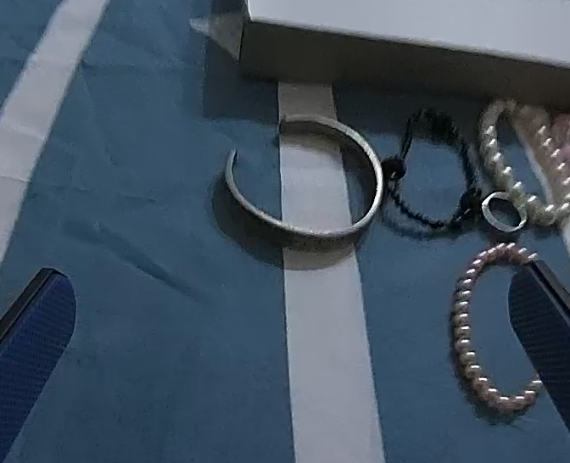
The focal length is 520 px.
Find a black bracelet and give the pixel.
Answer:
[425,176]

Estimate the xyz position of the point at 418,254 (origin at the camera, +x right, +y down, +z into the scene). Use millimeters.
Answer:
(53, 10, 204)

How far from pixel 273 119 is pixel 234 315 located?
0.334 feet

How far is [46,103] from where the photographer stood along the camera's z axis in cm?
22.1

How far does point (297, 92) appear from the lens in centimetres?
25.3

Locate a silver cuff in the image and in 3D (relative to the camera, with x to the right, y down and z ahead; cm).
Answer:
[305, 186], at (0.9, -1.9, 21.7)

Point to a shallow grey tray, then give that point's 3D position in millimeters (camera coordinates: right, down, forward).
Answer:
[429, 52], at (72, -86, 241)

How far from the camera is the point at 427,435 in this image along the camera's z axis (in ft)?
0.525

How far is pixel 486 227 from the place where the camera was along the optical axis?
0.712 feet

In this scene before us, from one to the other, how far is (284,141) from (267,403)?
0.388 feet

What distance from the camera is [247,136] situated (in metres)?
0.229

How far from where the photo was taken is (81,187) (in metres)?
0.196

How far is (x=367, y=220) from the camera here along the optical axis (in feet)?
0.660

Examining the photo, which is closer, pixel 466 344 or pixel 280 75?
pixel 466 344

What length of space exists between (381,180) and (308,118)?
47 mm

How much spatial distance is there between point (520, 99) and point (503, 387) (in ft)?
0.565

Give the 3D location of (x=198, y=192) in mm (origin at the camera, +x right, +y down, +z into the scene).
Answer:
(-34, -15, 206)

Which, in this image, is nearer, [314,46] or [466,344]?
[466,344]

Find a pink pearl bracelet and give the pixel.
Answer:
(473,332)

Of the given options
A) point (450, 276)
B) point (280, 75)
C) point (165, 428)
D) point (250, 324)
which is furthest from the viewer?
point (280, 75)

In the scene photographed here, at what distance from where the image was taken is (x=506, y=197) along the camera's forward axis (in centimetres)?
22.5

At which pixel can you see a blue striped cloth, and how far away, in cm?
(142,213), 19.5 cm
